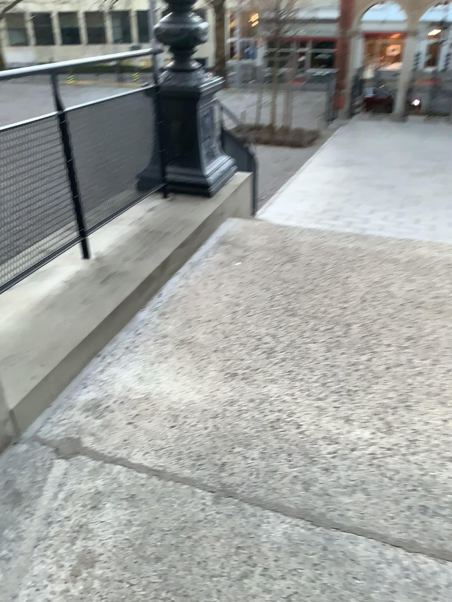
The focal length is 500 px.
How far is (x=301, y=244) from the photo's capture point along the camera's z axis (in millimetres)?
3447

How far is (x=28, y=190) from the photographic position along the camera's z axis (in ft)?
7.65

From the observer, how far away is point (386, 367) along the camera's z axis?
223 cm

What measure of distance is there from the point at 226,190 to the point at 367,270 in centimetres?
138

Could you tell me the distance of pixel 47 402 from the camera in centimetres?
200

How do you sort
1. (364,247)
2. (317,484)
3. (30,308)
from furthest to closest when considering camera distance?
(364,247)
(30,308)
(317,484)

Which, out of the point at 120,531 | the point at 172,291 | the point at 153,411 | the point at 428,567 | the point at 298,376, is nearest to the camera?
the point at 428,567

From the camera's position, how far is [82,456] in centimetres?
180

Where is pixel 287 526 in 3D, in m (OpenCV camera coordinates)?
(0.19, 0.72, 1.54)

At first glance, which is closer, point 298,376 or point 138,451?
point 138,451

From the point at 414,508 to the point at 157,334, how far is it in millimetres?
1382

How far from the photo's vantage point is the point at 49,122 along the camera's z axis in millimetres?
2426

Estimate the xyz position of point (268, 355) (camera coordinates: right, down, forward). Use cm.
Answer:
(20, 28, 233)

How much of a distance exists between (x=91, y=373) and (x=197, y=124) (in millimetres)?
2254

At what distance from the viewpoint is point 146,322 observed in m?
2.57

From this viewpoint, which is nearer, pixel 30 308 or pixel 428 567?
pixel 428 567

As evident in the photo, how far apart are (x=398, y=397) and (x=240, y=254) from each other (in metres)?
1.56

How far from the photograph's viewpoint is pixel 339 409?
2.00m

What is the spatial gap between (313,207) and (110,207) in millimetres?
1807

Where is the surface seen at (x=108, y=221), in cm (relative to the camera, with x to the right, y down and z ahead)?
(-76, -48, 324)

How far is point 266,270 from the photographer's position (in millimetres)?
3100

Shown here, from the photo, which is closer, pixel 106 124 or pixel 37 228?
pixel 37 228

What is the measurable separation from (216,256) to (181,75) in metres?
1.37
